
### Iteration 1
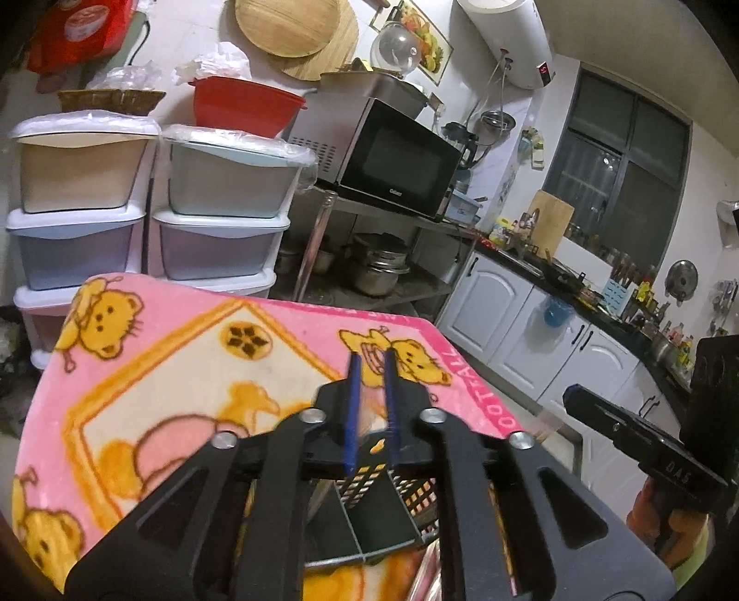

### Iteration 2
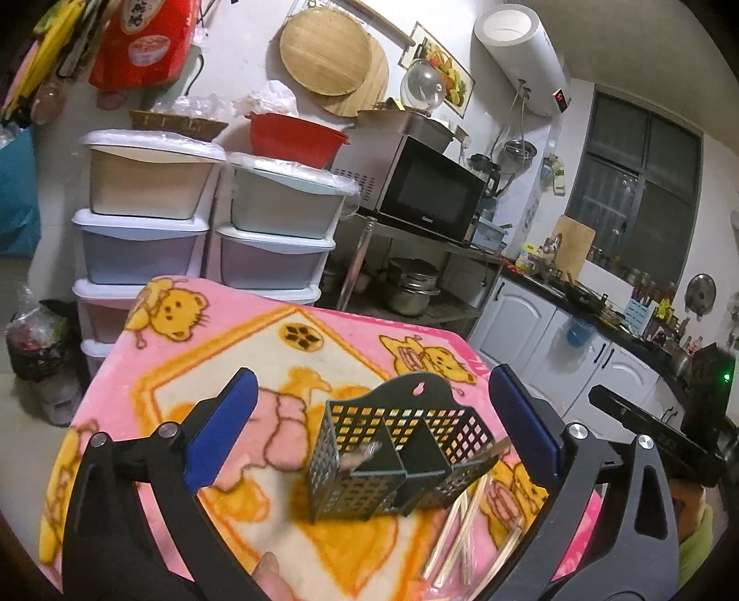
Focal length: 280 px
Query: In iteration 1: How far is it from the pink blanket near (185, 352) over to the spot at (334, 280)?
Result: 79.1 centimetres

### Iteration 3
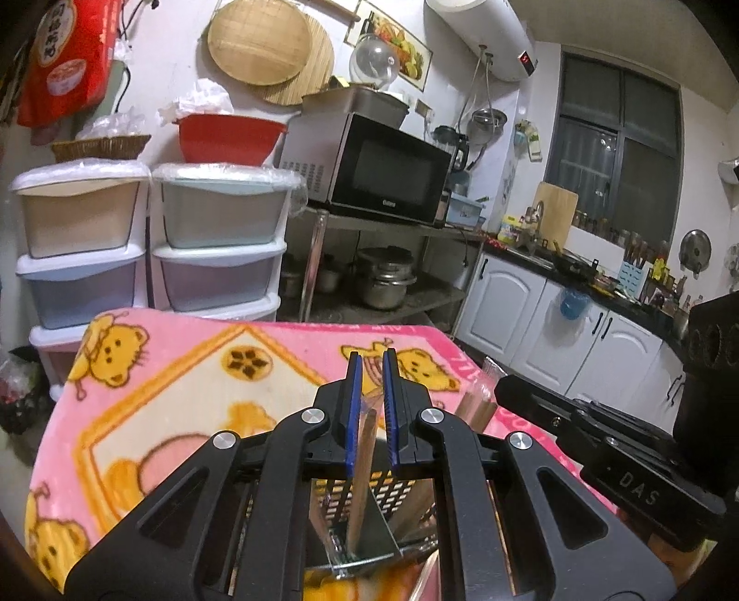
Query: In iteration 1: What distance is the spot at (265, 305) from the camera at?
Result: 54.3 centimetres
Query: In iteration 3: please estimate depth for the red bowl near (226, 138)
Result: 49.8 centimetres
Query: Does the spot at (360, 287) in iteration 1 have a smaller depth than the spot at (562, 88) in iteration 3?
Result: yep
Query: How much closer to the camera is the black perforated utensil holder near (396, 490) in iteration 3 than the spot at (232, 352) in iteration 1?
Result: 18.3 centimetres
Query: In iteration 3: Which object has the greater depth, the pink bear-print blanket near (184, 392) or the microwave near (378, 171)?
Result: the microwave
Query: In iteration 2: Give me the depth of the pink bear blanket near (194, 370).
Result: 34.8 centimetres
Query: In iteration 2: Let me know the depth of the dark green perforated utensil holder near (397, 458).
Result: 22.2 centimetres
